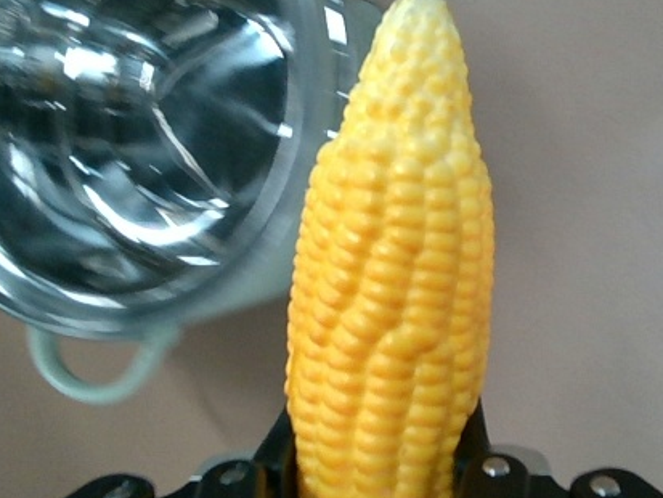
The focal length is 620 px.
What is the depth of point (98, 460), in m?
0.446
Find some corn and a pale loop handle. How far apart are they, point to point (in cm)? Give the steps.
Corn: pixel (387, 333), depth ≈ 11.8 cm
Pale loop handle: pixel (45, 349), depth ≈ 31.5 cm
Difference in the image plane ≈ 19.5 cm
Depth difference = 31.5 - 11.8 = 19.7 cm
Straight-line distance = sqrt(difference in the image plane^2 + depth difference^2) = sqrt(19.5^2 + 19.7^2) = 27.7 cm
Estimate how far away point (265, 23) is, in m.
0.357
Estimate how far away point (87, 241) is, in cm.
32.7
